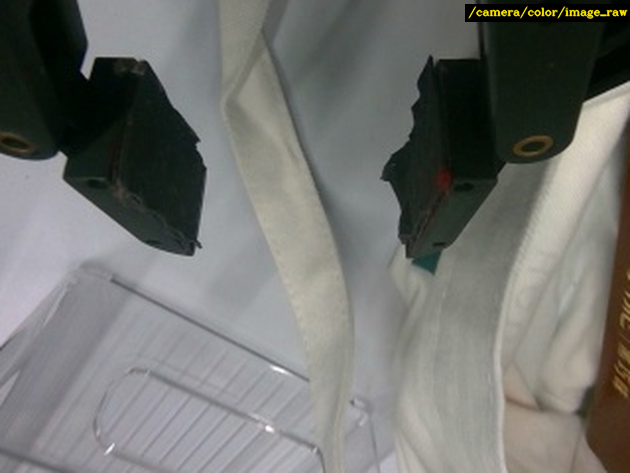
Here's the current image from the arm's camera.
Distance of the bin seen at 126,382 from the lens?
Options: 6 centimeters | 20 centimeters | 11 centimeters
20 centimeters
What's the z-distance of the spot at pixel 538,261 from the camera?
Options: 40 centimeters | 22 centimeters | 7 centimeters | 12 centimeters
12 centimeters
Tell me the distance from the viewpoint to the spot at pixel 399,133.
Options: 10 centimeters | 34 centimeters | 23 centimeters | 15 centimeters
15 centimeters
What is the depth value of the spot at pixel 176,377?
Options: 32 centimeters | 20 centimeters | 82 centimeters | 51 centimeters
20 centimeters
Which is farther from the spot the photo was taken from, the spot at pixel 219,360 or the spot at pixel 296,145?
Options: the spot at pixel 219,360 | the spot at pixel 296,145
the spot at pixel 219,360
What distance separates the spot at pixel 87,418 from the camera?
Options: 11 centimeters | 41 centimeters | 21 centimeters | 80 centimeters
21 centimeters
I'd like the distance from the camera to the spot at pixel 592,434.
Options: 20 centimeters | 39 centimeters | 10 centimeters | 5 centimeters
20 centimeters
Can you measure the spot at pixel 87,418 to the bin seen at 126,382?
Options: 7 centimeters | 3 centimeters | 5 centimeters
3 centimeters
